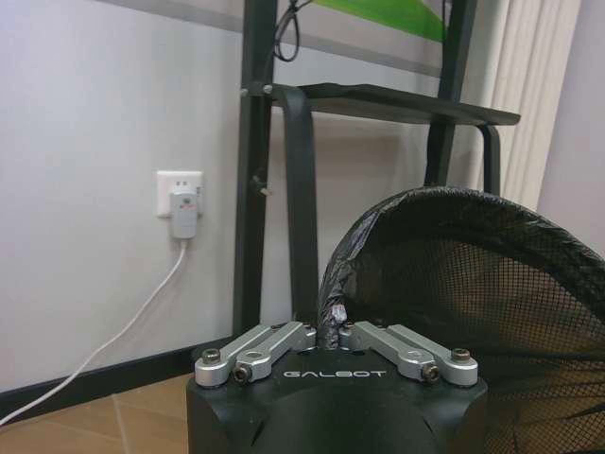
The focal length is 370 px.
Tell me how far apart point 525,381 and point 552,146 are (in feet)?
3.765

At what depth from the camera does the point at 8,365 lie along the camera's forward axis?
0.618 metres

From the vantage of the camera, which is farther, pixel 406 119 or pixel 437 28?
pixel 437 28

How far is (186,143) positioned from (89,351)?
0.426 m

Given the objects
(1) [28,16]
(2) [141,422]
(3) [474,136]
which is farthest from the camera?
(3) [474,136]

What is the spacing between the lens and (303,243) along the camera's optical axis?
0.525 m

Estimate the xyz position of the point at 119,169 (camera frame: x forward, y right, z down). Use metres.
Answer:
(0.634, -0.319, -0.108)

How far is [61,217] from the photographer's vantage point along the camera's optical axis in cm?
60.5

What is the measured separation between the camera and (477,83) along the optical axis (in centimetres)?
92.2

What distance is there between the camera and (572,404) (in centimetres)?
23.7

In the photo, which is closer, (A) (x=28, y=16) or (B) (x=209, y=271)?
(A) (x=28, y=16)

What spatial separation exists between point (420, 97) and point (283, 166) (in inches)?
13.50

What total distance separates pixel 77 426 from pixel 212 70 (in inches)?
26.55

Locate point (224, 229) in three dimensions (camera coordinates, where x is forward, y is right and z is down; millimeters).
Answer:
(771, -168, -7)

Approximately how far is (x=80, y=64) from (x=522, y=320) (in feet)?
2.193

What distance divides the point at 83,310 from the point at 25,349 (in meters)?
0.104

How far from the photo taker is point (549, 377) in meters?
0.249

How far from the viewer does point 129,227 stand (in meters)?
0.666

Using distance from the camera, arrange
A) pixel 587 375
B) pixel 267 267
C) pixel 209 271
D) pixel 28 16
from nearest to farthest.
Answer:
pixel 587 375
pixel 28 16
pixel 209 271
pixel 267 267

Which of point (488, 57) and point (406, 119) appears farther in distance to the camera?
point (488, 57)

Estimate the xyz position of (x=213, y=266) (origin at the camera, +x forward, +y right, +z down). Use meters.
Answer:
(0.778, -0.193, 0.070)

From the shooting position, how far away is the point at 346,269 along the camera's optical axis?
0.194 meters

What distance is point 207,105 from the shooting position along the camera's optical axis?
2.255ft
